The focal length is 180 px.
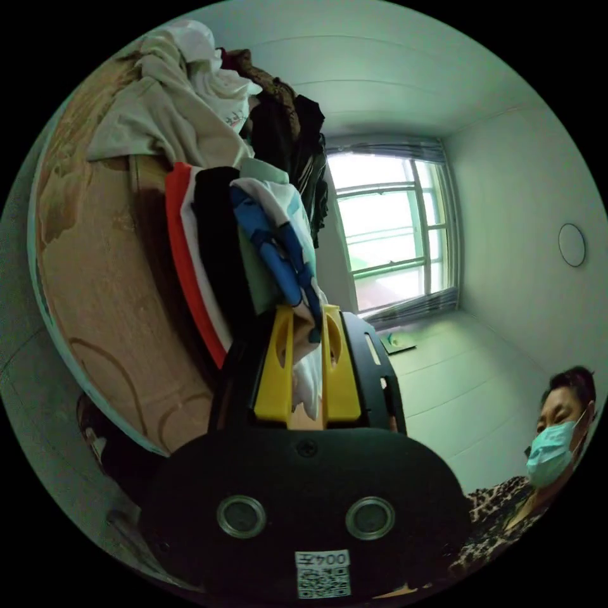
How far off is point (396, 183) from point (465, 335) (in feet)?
9.485

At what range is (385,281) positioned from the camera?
3.070 meters

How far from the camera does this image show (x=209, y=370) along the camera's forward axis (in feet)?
0.771

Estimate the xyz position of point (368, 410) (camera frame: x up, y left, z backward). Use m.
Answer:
(-0.040, -0.025, -0.062)

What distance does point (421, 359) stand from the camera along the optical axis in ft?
7.584

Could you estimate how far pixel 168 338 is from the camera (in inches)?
7.18

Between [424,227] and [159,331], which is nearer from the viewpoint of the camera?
[159,331]

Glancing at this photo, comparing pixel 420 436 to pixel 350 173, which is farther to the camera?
pixel 350 173

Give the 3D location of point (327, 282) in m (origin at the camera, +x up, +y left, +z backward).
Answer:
(0.440, -0.352, -2.877)

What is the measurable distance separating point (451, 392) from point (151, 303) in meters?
2.678

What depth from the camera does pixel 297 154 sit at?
0.547 m

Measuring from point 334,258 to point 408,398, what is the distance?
224.5cm

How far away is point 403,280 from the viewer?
3.043 m

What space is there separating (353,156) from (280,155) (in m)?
2.756

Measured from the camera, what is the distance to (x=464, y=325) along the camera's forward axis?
2.551 meters

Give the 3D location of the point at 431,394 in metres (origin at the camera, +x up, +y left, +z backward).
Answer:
(-1.052, -1.556, -1.745)

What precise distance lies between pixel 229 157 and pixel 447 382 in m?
2.795

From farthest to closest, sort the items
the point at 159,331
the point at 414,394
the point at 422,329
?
the point at 422,329 → the point at 414,394 → the point at 159,331

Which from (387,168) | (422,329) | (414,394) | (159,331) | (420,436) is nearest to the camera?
(159,331)

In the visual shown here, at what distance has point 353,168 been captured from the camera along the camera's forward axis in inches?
91.73

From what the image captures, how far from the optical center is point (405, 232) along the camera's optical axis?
277.6 cm

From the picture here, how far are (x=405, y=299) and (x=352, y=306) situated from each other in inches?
42.87
